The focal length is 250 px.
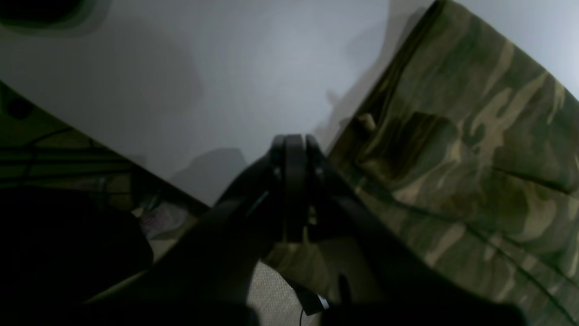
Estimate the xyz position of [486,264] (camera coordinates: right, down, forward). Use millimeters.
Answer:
(143, 74, 179)

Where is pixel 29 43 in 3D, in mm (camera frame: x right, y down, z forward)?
(-161, -74, 156)

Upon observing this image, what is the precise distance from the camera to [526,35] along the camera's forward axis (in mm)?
183

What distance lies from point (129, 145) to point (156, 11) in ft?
0.296

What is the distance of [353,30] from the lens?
0.564 feet

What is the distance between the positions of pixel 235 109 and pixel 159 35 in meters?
0.070

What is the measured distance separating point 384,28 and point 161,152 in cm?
17.2

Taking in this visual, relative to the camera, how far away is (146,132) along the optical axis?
16.7 centimetres

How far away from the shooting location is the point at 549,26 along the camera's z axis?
18.4cm

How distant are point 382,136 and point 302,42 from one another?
0.274ft

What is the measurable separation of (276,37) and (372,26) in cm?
6.6

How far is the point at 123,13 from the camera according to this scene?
16.6 cm

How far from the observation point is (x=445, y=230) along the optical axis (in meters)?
0.177

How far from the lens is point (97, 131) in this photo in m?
0.167

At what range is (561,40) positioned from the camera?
0.185 metres

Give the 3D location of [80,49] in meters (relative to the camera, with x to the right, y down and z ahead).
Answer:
(-0.134, -0.073, 0.162)

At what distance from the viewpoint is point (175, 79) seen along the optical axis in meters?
0.169

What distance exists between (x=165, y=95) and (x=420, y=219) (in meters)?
0.194
